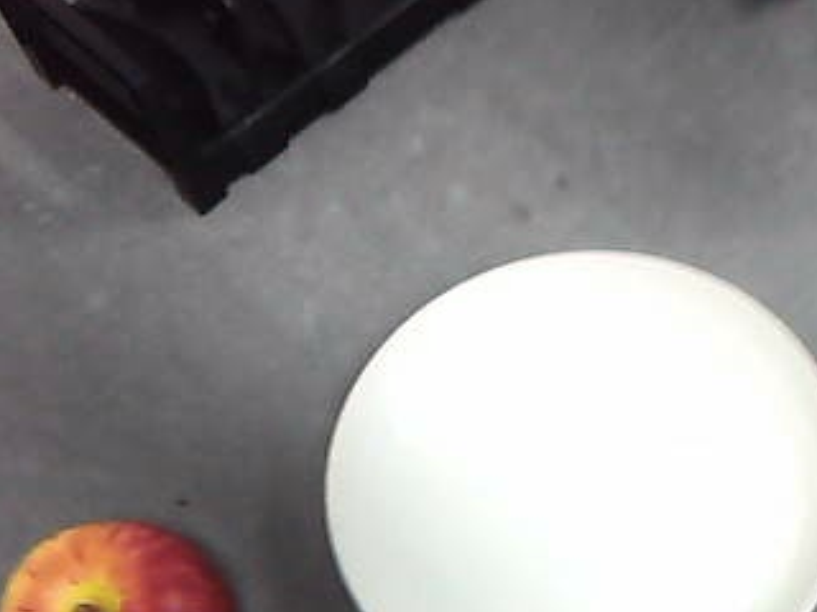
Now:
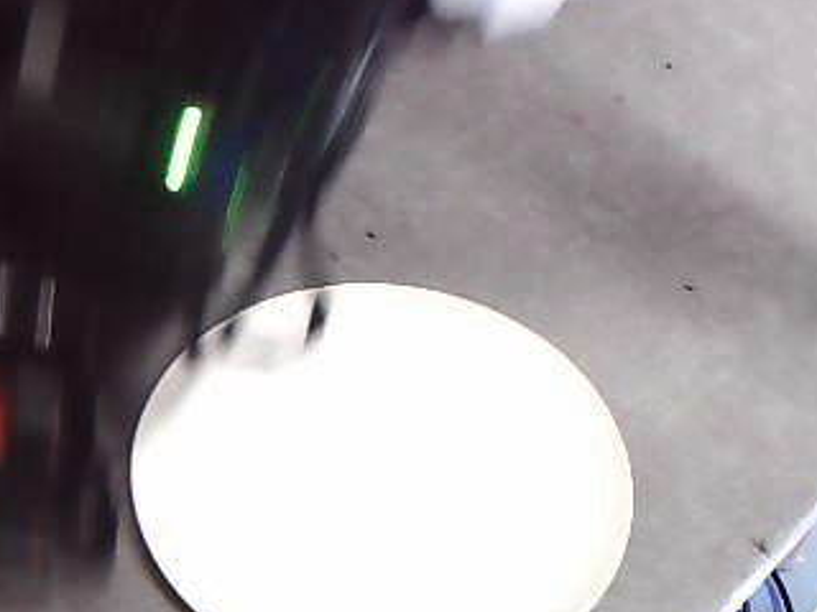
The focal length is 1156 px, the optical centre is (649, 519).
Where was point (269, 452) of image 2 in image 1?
[461, 456]
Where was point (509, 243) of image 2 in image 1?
[710, 170]
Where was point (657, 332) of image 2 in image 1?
out of view
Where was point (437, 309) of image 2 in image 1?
[629, 271]
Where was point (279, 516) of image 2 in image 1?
[474, 528]
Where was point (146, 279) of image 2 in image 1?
moved
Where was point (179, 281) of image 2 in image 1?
moved
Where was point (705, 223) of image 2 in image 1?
out of view
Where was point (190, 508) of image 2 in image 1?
[386, 528]
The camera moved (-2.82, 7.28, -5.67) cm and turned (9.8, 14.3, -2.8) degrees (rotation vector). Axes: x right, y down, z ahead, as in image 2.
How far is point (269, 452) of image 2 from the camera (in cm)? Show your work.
Same point in image 1: (461, 456)
Lens distortion: small
Without the rotation = (461, 456) rotated by (-9.8, -14.3, 2.8) degrees = (142, 641)
Parallax in y = 641 − 452 = 189 px
Pixels from centre = 641 − 519 = 122 px
Depth = (focal length × move down − pixels from centre × move ahead) ÷ parallax = (1156 × 7.28 − 122 × (-5.67)) ÷ 189 = (8415.68 − (-691.74)) ÷ 189 = 9107.42 ÷ 189 = 48.2 cm
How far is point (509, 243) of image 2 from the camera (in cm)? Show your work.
Same point in image 1: (710, 170)
Lens distortion: small
Without the rotation = (710, 170) rotated by (-9.8, -14.3, 2.8) degrees = (433, 370)
Parallax in y = 370 − 243 = 127 px
Pixels from centre = 370 − 519 = -149 px
Depth = (focal length × move down − pixels from centre × move ahead) ÷ parallax = (1156 × 7.28 − (-149) × (-5.67)) ÷ 127 = (8415.68 − 844.83) ÷ 127 = 7570.85 ÷ 127 = 59.6 cm
